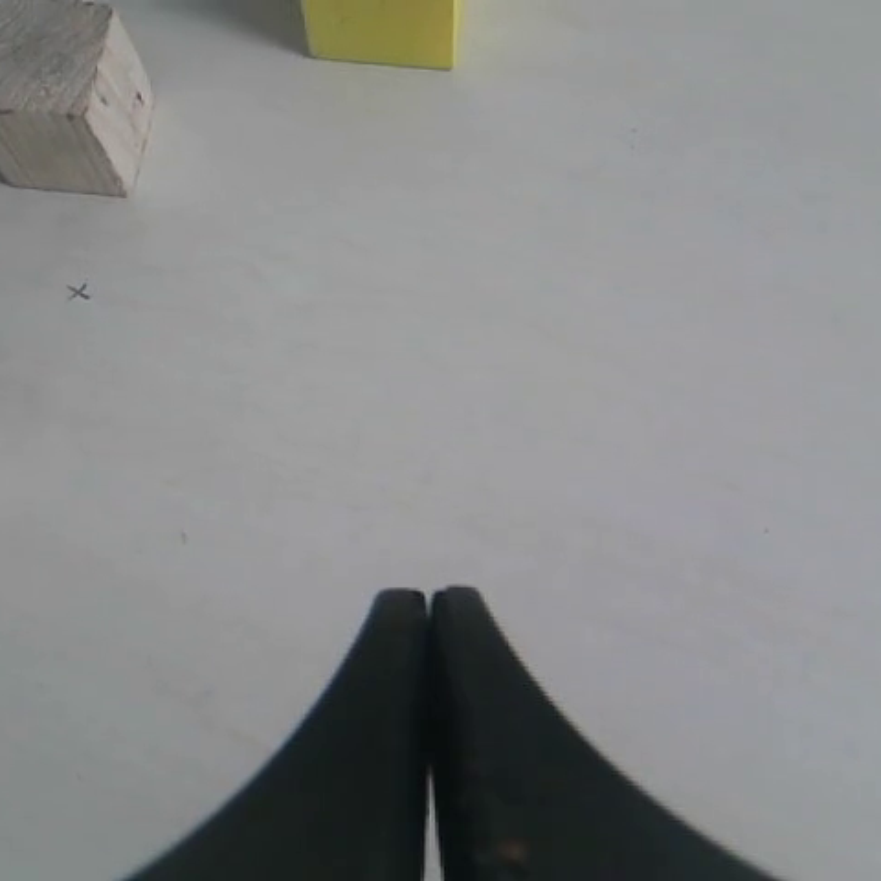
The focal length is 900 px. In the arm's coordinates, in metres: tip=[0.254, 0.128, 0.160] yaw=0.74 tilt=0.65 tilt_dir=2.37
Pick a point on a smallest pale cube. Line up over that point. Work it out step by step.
Smallest pale cube: pixel (55, 100)
Going straight down, the gripper lands at: (434, 670)
Error right in the picture ~ -0.133 m
Error up in the picture ~ 0.190 m
Picture right, in the arm's axes = (cos(yaw), sin(yaw)) = (cos(0.74), sin(0.74)) = (0.738, 0.674)
Picture up, in the arm's axes = (-sin(yaw), cos(yaw)) = (-0.674, 0.738)
Move = error right * picture right + error up * picture up = -0.133 * (0.738, 0.674) + 0.190 * (-0.674, 0.738) = (-0.226, 0.051) m
Goal = tip + move = (0.254, 0.128) + (-0.226, 0.051) = (0.028, 0.179) m
Distance to move = sqrt((-0.226)**2 + 0.051**2) = 0.232 m
Already lined up (within 0.02 m)? 0.232 >= 0.02, so no
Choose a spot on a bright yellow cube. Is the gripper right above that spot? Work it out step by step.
Bright yellow cube: pixel (373, 32)
Going straight down, the gripper lands at: (434, 670)
Error right in the picture ~ -0.025 m
Error up in the picture ~ 0.244 m
Picture right, in the arm's axes = (cos(yaw), sin(yaw)) = (cos(0.74), sin(0.74)) = (0.738, 0.674)
Picture up, in the arm's axes = (-sin(yaw), cos(yaw)) = (-0.674, 0.738)
Move = error right * picture right + error up * picture up = -0.025 * (0.738, 0.674) + 0.244 * (-0.674, 0.738) = (-0.183, 0.163) m
Goal = tip + move = (0.254, 0.128) + (-0.183, 0.163) = (0.071, 0.291) m
Distance to move = sqrt((-0.183)**2 + 0.163**2) = 0.245 m
Lined up (within 0.02 m)? 0.245 >= 0.02, so no
